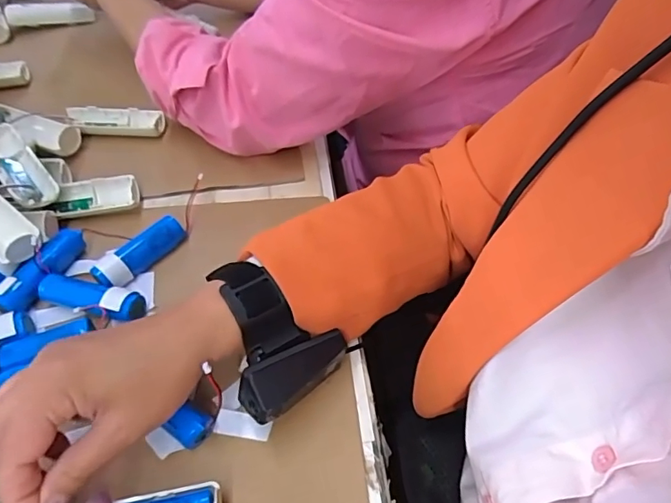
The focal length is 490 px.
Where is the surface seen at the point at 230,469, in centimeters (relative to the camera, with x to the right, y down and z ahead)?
(-6.3, 13.1, 30.5)

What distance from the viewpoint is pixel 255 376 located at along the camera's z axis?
29.1 cm

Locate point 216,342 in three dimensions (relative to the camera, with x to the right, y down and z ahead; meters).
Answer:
(-0.068, 0.052, 0.291)

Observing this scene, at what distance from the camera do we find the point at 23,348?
343 millimetres

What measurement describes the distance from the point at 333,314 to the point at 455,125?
0.760 ft

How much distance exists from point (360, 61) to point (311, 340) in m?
0.210

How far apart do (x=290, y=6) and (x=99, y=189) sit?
22.6cm

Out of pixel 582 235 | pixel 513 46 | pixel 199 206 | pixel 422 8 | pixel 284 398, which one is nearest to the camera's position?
pixel 582 235

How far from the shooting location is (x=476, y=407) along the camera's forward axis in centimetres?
26.2

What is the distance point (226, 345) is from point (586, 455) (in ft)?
0.654

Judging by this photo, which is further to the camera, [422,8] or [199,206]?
[199,206]

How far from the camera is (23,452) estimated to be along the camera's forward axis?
24.9 cm

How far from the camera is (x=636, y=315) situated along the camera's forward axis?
21.1 cm

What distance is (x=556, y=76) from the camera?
0.950 ft

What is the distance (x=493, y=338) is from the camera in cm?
24.6

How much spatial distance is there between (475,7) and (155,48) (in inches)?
10.84

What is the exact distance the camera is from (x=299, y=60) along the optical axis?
0.384 metres

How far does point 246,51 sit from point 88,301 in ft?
0.727

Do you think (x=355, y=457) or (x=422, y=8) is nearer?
(x=355, y=457)

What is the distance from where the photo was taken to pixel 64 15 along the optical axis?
0.644 metres

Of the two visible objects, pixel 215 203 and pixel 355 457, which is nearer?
pixel 355 457

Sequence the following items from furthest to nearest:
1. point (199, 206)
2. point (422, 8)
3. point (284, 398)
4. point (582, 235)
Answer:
point (199, 206) → point (422, 8) → point (284, 398) → point (582, 235)

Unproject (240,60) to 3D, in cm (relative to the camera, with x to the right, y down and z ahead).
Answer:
(-7.5, -15.4, 40.5)
